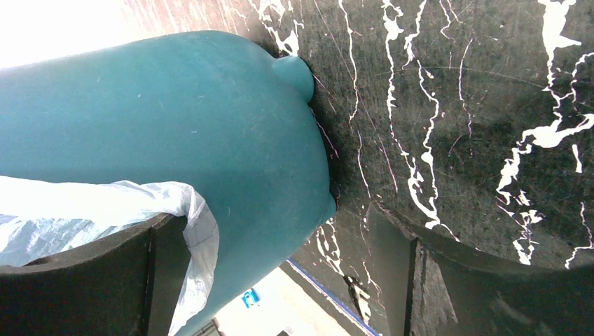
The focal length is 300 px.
So how far away from us is the point at [85, 281] in this picture? Use millimeters. Roughly is fine.
=> The point at [85, 281] has a depth from the camera of 69 mm.
Looking at this photo, is the point at [335, 294] or the point at [478, 124] farther from where the picture was taken?
=> Looking at the point at [335, 294] and the point at [478, 124], the one further back is the point at [335, 294].
camera to the point at [458, 92] distance pls
Use millimeters. Roughly is fine.
=> Along the camera's viewing axis, the point at [458, 92] is 135 mm out.
If I'm looking through this camera, how far away is the point at [396, 146]? Use millimeters. Roughly is fine.
=> Seen from the camera, the point at [396, 146] lies at a depth of 181 mm.
